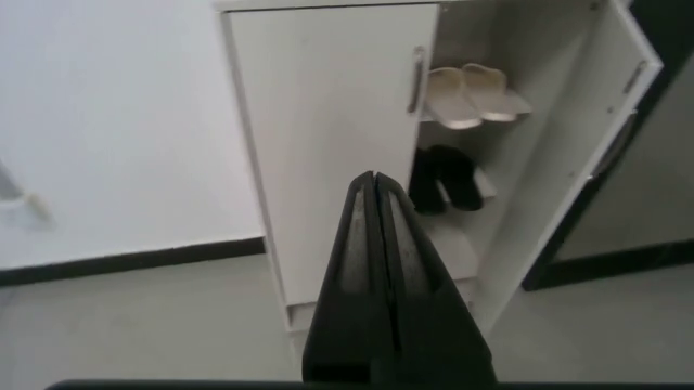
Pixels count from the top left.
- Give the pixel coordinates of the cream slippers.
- [476, 96]
